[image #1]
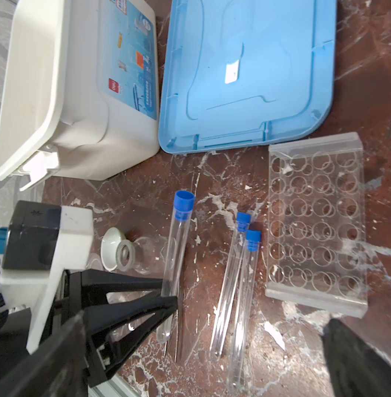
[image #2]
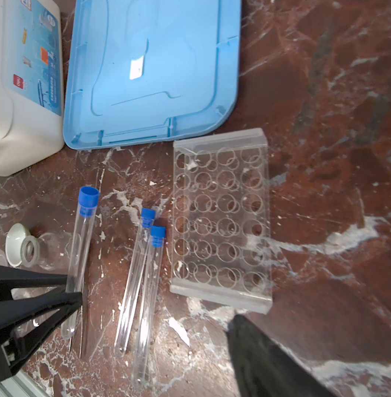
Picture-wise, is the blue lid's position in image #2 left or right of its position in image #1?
left
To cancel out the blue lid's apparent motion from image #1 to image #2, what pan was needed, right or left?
left
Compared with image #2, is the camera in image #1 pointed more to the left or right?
left
